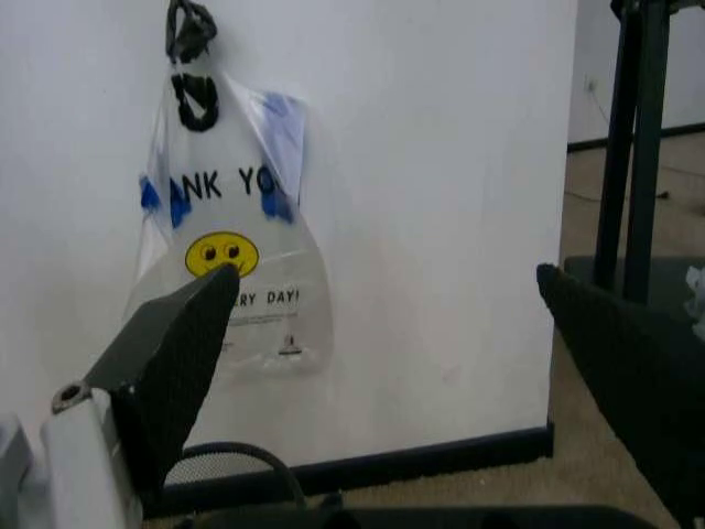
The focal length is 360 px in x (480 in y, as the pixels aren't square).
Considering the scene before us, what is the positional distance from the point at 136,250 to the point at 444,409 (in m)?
0.53

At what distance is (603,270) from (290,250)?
0.92m

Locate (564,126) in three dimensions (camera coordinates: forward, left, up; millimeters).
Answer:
(505, -311, 148)

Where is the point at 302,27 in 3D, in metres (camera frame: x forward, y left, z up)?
(0.461, 0.057, 0.230)

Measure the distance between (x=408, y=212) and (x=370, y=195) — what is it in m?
0.06

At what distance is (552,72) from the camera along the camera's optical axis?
19.12 inches

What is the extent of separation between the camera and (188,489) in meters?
0.64

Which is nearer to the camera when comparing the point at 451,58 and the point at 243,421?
the point at 451,58

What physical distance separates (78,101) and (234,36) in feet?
0.72

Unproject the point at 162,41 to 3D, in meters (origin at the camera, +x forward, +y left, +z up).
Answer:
(0.459, 0.238, 0.216)

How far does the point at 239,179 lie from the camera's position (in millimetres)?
507

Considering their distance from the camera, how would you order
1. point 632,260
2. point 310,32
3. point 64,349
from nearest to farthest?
point 310,32
point 64,349
point 632,260

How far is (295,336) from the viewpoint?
57.2 cm

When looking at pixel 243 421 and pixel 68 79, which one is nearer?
pixel 68 79

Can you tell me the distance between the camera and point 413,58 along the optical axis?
47.6cm

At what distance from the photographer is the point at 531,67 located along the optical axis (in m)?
0.48

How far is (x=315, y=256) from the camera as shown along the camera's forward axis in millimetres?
539

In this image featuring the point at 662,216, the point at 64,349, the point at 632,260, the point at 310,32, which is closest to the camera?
the point at 310,32

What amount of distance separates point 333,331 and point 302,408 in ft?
0.40

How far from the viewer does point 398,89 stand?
48.5 cm

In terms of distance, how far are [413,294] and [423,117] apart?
0.655 ft

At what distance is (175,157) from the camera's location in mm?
497

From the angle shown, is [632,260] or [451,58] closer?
[451,58]
